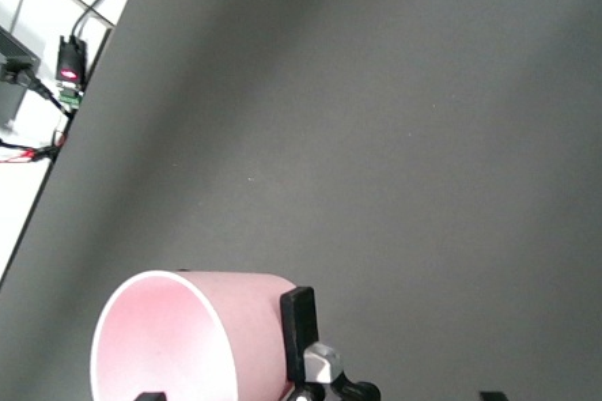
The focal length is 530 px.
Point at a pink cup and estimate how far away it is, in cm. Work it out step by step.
Position in the image: (197, 337)
Endpoints: (92, 376), (287, 382)
Size in pixels = √((287 - 92)² + (382 - 376)²) = 195 px
Actual size ≈ 8.1 cm
Depth = focal length · actual size / size in pixels = 530 · 8.1 / 195 = 22.0 cm
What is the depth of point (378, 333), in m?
0.696
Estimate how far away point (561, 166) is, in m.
0.577
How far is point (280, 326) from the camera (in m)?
0.207
